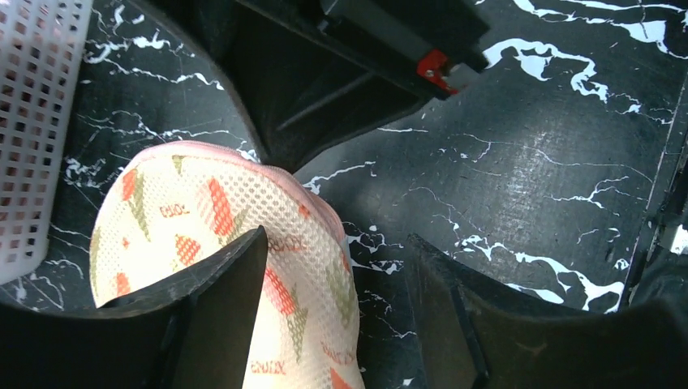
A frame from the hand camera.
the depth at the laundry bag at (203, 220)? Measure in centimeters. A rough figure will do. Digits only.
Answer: 16
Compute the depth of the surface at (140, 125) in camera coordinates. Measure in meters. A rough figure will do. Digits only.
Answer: 0.27
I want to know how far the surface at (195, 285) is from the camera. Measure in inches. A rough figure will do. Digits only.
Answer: 3
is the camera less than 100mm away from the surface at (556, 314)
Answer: yes
